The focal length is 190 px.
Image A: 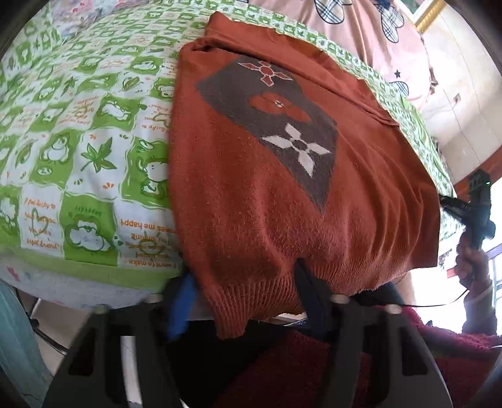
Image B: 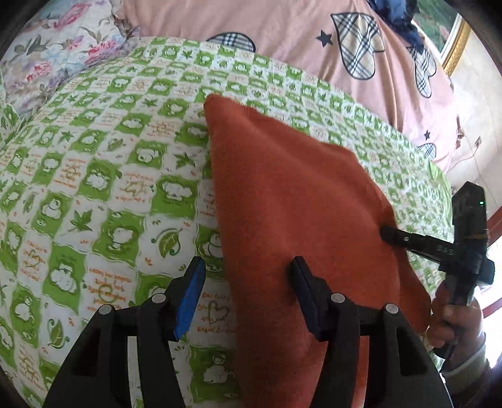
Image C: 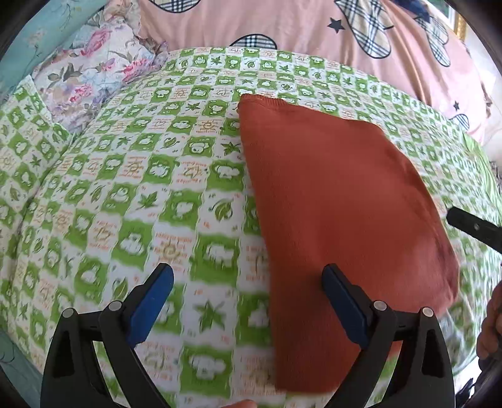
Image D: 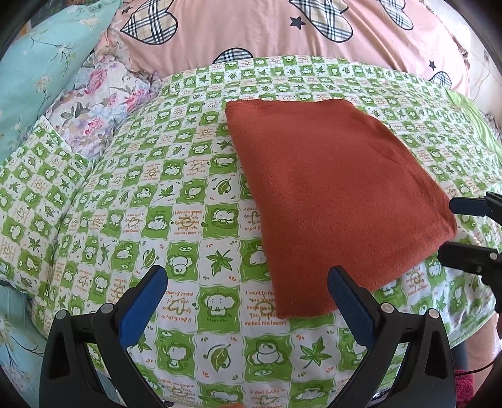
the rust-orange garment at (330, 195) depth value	17 cm
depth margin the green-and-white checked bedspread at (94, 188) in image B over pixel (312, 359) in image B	5 cm
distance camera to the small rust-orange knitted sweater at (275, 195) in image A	13 cm
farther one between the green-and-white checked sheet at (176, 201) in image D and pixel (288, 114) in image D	pixel (288, 114) in image D
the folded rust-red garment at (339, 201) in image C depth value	15 cm
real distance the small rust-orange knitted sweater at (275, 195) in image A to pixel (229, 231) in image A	4 cm
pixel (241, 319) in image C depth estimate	13 cm
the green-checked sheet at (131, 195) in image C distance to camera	19 cm
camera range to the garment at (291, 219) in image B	14 cm
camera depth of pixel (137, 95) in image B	22 cm
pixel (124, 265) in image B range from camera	12 cm
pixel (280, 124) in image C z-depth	22 cm
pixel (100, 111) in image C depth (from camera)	29 cm
